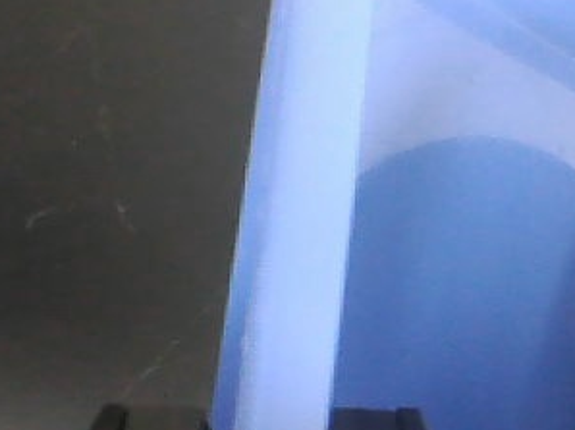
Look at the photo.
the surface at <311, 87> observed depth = 11.0 centimetres
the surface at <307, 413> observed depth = 9.6 centimetres
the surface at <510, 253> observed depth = 19.3 centimetres
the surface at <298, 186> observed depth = 10.6 centimetres
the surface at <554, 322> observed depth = 19.8 centimetres
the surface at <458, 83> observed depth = 18.4 centimetres
